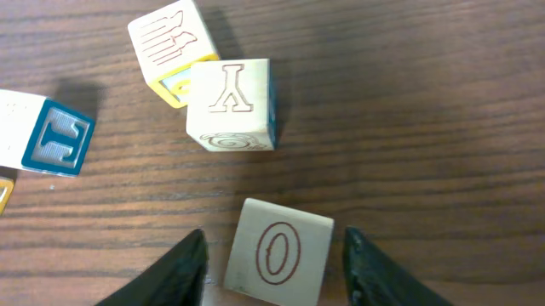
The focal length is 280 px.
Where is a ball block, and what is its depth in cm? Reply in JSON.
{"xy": [232, 122], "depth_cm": 10.1}
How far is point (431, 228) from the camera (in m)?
0.113
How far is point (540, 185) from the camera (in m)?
0.113
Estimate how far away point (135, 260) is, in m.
0.122
